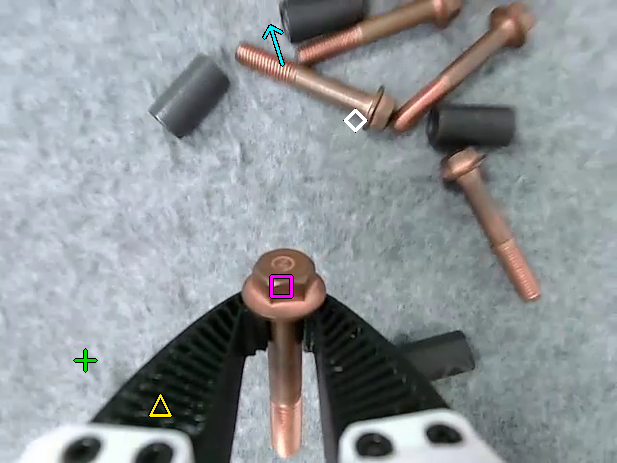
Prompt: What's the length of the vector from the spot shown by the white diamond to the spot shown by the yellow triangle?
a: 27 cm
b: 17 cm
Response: b: 17 cm

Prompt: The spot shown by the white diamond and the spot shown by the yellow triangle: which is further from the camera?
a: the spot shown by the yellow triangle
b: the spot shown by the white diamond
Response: b: the spot shown by the white diamond

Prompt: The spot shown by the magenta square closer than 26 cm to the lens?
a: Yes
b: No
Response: a: Yes

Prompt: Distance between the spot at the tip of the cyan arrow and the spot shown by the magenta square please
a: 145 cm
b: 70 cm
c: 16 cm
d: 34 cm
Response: c: 16 cm

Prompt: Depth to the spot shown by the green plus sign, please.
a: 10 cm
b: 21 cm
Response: b: 21 cm

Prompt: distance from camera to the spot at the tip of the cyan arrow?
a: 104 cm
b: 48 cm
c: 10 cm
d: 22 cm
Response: d: 22 cm

